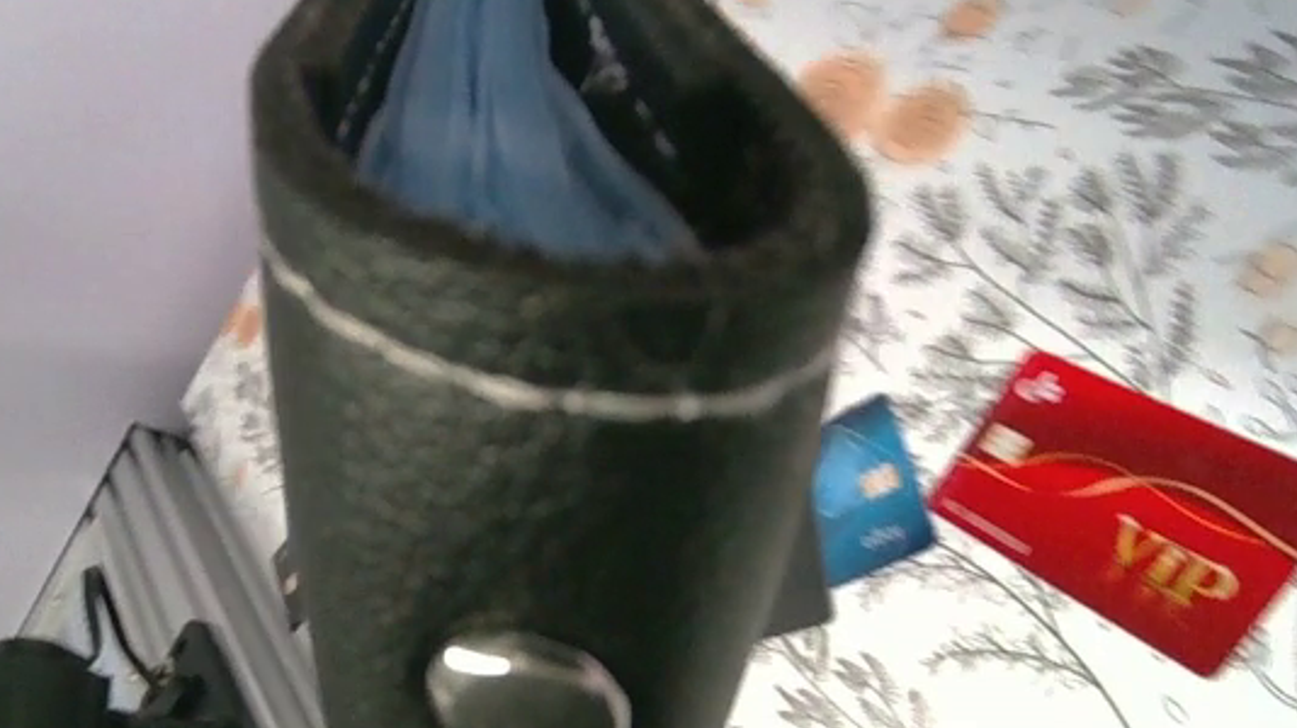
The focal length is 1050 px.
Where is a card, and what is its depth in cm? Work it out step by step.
Pixel: (1167, 520)
Endpoints: (994, 407), (1284, 585)
Size in the image = √((1284 − 994)² + (585 − 407)²) = 340 px
Real size ≈ 8.2 cm
Distance = focal length × real size / size in the image = 1050 × 8.2 / 340 = 25.3 cm
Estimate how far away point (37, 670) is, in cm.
42.7
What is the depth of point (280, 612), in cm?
53.6
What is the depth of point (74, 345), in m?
0.680
